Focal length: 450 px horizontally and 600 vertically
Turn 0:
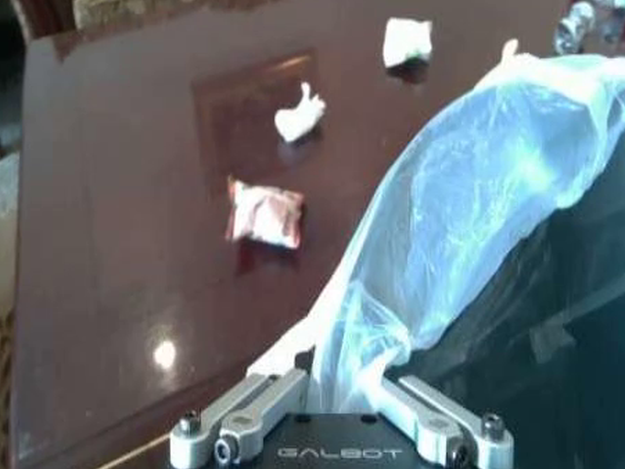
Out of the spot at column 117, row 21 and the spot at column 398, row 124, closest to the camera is the spot at column 398, row 124.
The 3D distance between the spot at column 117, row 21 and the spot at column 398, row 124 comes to 28 inches.
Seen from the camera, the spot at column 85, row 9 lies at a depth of 53 inches.
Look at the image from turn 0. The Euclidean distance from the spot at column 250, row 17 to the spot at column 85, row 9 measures 25 inches.
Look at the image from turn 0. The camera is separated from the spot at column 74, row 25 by 55 inches.
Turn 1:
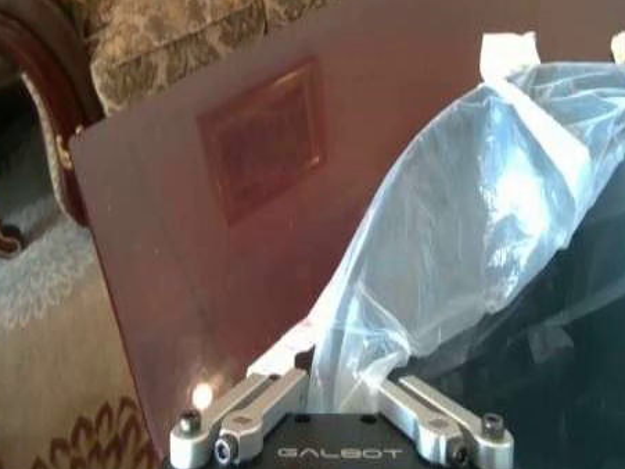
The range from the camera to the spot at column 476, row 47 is 36 inches.
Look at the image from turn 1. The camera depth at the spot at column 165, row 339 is 24 inches.
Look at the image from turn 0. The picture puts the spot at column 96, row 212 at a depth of 27 inches.
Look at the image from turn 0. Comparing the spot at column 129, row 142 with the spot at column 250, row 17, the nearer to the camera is the spot at column 129, row 142.
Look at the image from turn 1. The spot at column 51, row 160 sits 52 inches from the camera.
